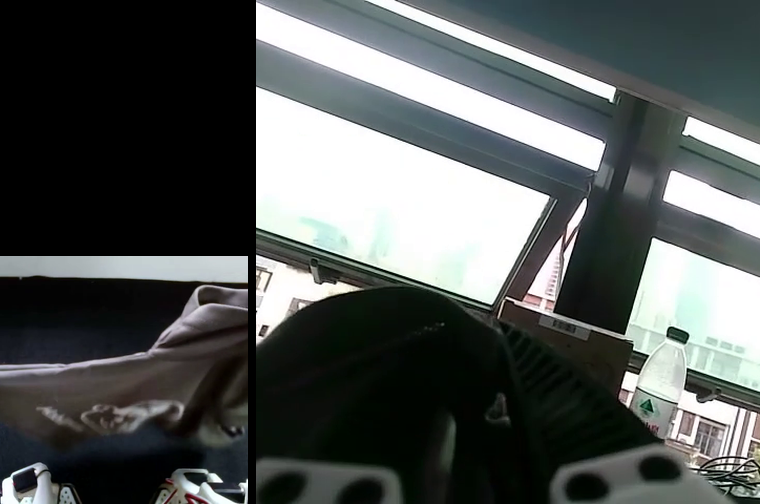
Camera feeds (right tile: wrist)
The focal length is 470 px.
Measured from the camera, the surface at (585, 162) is 61.2 centimeters away.
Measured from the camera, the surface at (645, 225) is 61.5 centimeters away.
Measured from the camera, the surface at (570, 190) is 62.6 centimeters away.
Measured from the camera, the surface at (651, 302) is 78.9 centimeters away.
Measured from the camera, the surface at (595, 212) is 61.0 centimeters away.
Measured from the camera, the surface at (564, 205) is 64.4 centimeters away.
